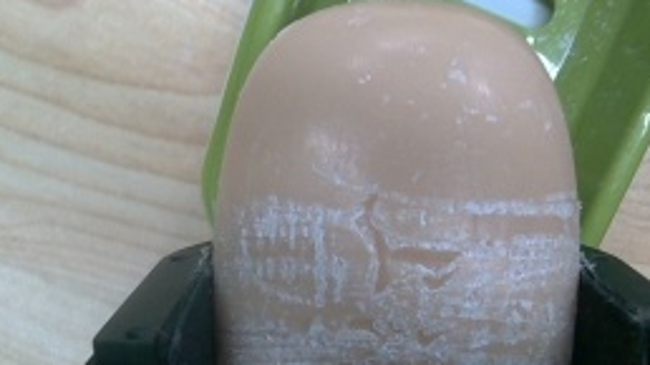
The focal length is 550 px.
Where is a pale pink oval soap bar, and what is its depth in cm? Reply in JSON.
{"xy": [394, 275], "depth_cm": 7.0}
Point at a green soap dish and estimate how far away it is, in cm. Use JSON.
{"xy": [631, 76], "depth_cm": 13.4}
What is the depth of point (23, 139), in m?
0.15
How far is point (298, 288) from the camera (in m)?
0.07
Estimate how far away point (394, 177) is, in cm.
6.8
